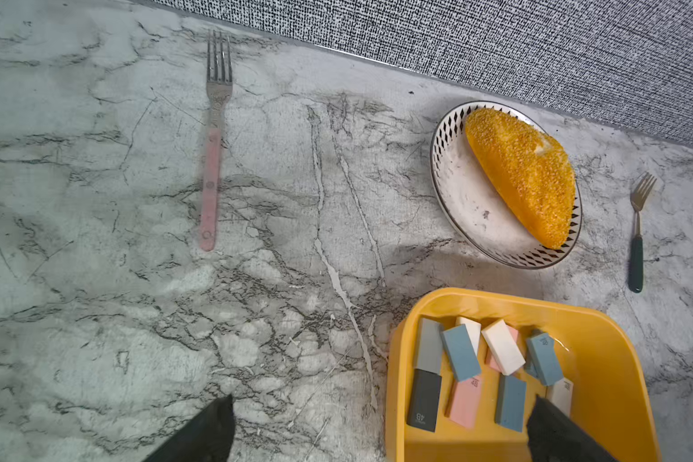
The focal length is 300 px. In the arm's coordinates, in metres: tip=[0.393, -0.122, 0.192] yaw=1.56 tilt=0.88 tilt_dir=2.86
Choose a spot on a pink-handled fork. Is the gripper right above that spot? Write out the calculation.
Pink-handled fork: pixel (211, 163)
Spot straight below the gripper: (309, 384)
Error right in the picture ~ -0.104 m
Error up in the picture ~ 0.179 m
Picture right, in the arm's axes = (cos(yaw), sin(yaw)) = (cos(1.56), sin(1.56)) = (0.011, 1.000)
Picture up, in the arm's axes = (-sin(yaw), cos(yaw)) = (-1.000, 0.011)
Move = error right * picture right + error up * picture up = -0.104 * (0.011, 1.000) + 0.179 * (-1.000, 0.011) = (-0.180, -0.102) m
Goal = tip + move = (0.393, -0.122) + (-0.180, -0.102) = (0.213, -0.224) m
Length of the move = sqrt((-0.180)**2 + (-0.102)**2) = 0.207 m
Lined up (within 0.02 m)? 0.207 >= 0.02, so no
